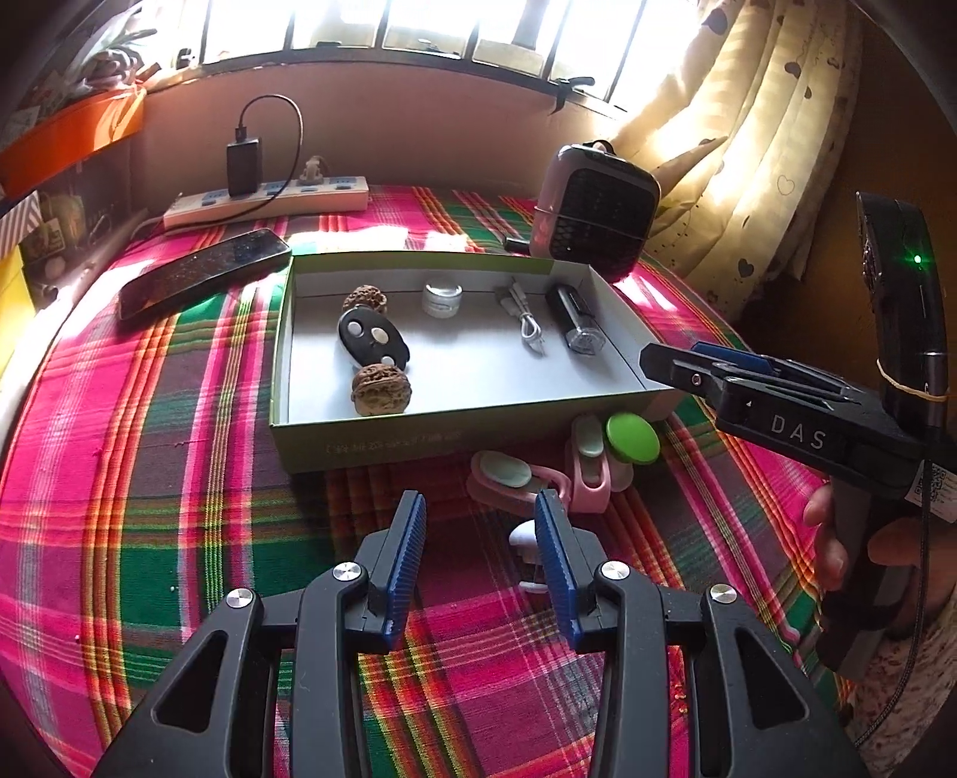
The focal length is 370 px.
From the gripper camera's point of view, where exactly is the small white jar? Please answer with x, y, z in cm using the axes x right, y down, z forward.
-2.3, -7.1, 23.6
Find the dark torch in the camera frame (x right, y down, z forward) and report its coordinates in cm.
7.0, -6.1, 25.1
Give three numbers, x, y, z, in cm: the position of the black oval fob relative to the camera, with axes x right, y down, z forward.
-5.6, -3.6, 18.8
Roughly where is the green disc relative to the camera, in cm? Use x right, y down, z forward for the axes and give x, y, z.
7.7, 1.6, 17.3
